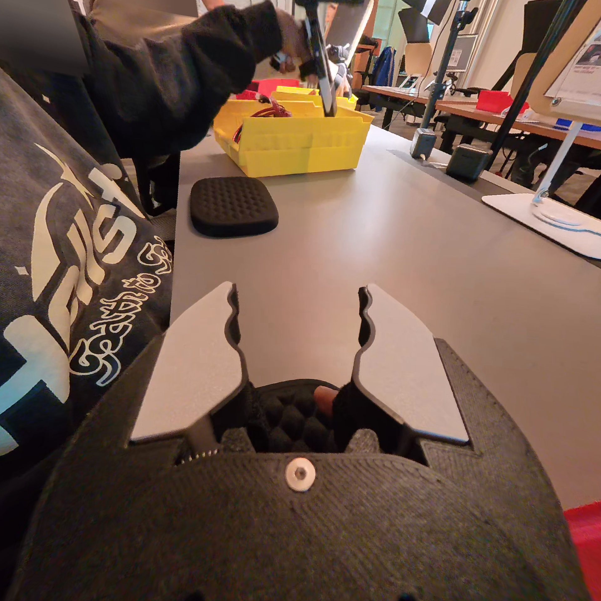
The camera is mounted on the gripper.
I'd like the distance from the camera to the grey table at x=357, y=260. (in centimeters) Roughly 33.0 cm.
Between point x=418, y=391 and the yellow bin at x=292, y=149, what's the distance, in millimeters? Roughly 536 mm.
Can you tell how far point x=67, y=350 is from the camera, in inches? Roughly 7.3 in.
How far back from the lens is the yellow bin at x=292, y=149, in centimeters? Roughly 49.7 cm.
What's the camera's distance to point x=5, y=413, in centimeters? Roughly 15.7 cm.
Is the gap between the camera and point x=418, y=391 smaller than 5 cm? No.
